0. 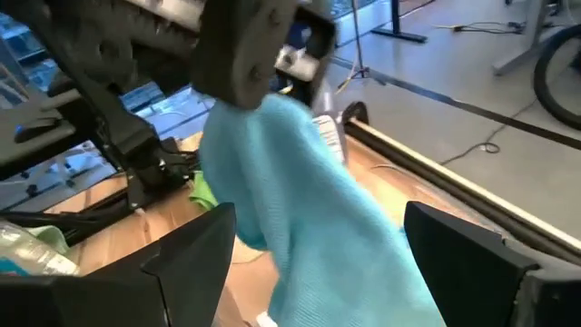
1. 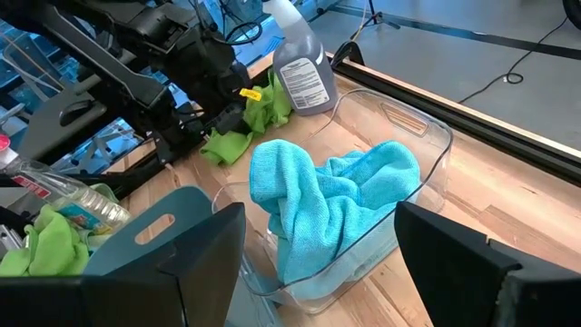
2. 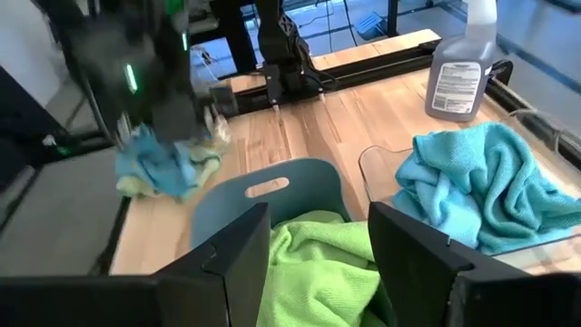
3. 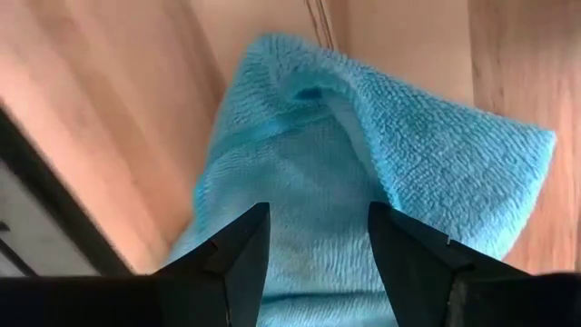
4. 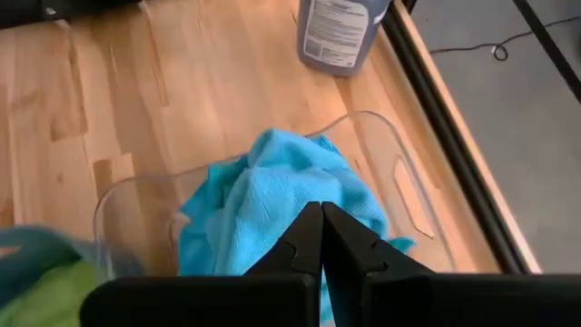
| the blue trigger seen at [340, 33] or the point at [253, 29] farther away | the point at [253, 29] |
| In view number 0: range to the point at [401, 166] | 0.48 m |
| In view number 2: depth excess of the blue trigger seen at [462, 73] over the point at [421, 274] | 0.41 m |
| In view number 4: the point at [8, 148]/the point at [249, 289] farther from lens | the point at [8, 148] |
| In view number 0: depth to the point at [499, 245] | 0.07 m |
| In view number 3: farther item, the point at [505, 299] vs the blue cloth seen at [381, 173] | the blue cloth seen at [381, 173] |
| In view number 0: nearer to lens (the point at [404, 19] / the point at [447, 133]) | the point at [447, 133] |
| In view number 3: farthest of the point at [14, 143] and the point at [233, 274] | the point at [14, 143] |
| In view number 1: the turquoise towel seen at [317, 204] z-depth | 0.31 m |
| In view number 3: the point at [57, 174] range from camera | 0.13 m |
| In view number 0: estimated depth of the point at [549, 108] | 1.64 m |
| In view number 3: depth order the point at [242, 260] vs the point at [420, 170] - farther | the point at [420, 170] |
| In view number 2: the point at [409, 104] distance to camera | 0.61 m |
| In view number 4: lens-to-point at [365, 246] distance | 0.07 m |
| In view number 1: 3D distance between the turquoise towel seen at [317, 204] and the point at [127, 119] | 0.96 m |
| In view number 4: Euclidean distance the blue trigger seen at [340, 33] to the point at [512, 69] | 1.54 m |
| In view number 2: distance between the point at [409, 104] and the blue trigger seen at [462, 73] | 0.13 m |
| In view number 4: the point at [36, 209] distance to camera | 0.32 m |
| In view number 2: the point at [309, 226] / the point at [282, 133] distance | 0.34 m |
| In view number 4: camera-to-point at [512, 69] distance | 1.43 m |
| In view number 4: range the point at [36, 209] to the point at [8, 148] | 0.09 m |
